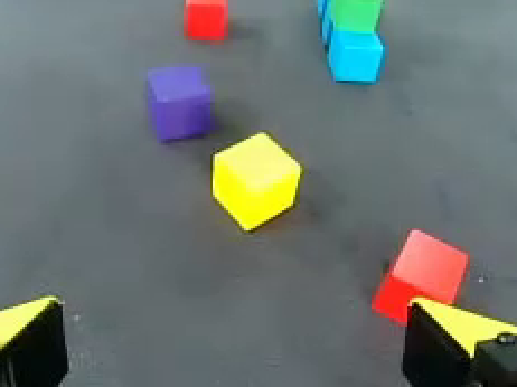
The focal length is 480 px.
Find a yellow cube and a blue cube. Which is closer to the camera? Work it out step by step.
Yellow cube: at (254, 173), depth ~ 21.7 cm
Blue cube: at (354, 54), depth ~ 31.7 cm
Comparison: 21.7 < 31.7
Closer to the camera: yellow cube
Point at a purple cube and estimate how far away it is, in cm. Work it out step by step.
Pixel: (180, 95)
Edge pixels: (180, 68), (180, 137)
Size in pixels = 137 - 68 = 69 px
Real size ~ 4.0 cm
Distance = focal length * real size / size in pixels = 480 * 4.0 / 69 = 27.8 cm
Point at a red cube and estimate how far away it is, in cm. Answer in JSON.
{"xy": [428, 269], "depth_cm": 18.5}
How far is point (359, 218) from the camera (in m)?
0.242
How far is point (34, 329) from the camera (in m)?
0.086
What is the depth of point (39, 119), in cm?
27.4
